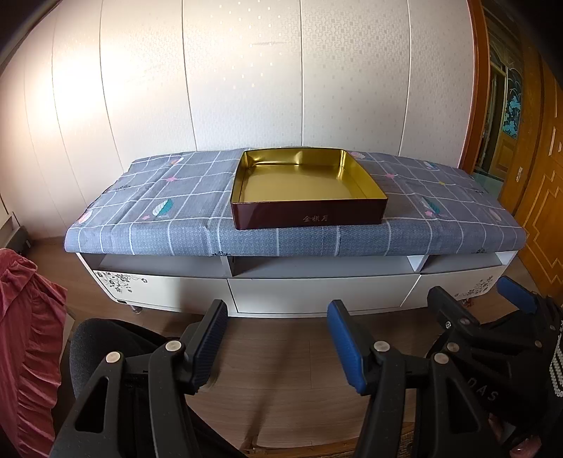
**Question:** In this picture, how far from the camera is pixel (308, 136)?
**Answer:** 713mm

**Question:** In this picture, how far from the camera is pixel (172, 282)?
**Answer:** 517mm

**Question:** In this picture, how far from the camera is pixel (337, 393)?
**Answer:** 504mm

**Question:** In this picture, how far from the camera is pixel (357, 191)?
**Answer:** 475mm

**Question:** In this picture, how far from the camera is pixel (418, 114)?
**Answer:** 598mm

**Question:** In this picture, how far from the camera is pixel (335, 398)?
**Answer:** 492mm

